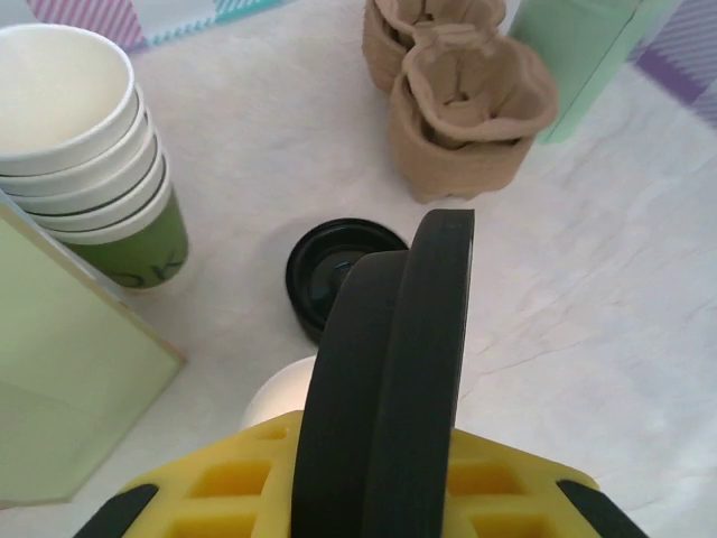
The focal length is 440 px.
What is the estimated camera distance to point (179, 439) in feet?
0.973

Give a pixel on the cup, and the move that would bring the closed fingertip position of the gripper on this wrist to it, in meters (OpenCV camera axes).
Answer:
(275, 398), offset (-0.037, 0.026, 0.116)

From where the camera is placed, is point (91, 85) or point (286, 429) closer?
point (286, 429)

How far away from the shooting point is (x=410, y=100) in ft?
1.103

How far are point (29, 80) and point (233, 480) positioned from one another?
0.249 metres

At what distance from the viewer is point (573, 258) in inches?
15.25

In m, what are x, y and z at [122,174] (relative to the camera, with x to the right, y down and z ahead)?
(-0.117, -0.049, 0.222)

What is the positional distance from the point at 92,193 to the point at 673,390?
420mm

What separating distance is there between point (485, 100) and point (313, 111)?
6.68 inches

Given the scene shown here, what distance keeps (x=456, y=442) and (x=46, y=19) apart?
1.750 feet

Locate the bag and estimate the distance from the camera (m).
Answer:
(56, 370), 0.197 m

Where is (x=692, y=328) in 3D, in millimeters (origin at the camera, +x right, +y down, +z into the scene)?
(286, 49, 365)

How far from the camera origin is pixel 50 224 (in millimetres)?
228

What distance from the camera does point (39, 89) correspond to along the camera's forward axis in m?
0.224

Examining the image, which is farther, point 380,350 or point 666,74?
point 666,74

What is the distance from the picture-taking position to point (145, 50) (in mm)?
481

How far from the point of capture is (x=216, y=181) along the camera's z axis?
1.295ft

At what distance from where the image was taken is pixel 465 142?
318mm

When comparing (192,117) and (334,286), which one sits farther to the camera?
(192,117)
